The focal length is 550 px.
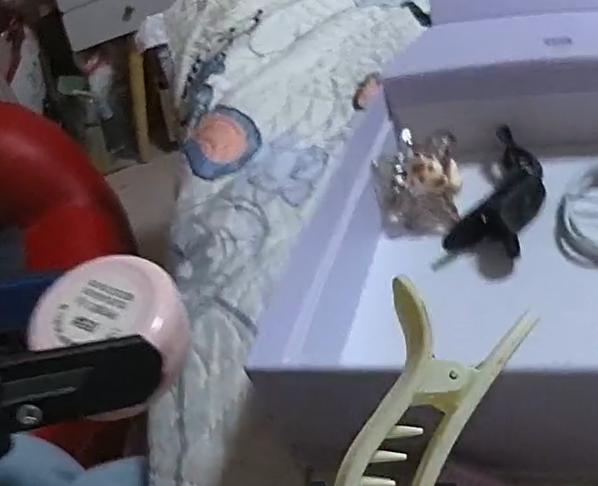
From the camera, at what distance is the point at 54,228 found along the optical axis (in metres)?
0.77

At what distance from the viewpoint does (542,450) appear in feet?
0.48

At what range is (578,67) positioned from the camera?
274mm

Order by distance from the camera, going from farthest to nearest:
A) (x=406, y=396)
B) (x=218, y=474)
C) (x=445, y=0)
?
(x=445, y=0) > (x=218, y=474) > (x=406, y=396)

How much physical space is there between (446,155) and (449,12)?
0.28m

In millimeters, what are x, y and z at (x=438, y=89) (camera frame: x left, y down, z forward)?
(-80, -94, 313)

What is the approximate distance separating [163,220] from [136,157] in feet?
1.42

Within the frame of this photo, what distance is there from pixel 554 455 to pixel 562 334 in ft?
0.21

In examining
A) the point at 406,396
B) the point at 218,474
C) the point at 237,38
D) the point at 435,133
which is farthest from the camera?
the point at 237,38

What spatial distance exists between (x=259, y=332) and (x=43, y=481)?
0.661ft

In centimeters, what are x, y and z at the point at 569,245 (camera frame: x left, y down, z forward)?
(-12.6, -0.2, 23.6)

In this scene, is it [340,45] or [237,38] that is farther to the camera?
[237,38]

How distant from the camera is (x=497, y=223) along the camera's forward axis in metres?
0.24

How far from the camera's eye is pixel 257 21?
0.57m

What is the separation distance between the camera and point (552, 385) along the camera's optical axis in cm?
12.9

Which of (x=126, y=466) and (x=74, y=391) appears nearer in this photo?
(x=74, y=391)

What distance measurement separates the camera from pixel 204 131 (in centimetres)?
42.4

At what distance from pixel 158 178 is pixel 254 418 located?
1.45 meters

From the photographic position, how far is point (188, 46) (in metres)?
0.65

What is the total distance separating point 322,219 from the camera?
0.776 ft

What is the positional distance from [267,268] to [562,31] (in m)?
0.27

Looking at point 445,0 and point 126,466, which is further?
point 445,0

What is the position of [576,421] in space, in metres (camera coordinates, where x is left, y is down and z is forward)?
(-0.079, 0.049, 0.135)
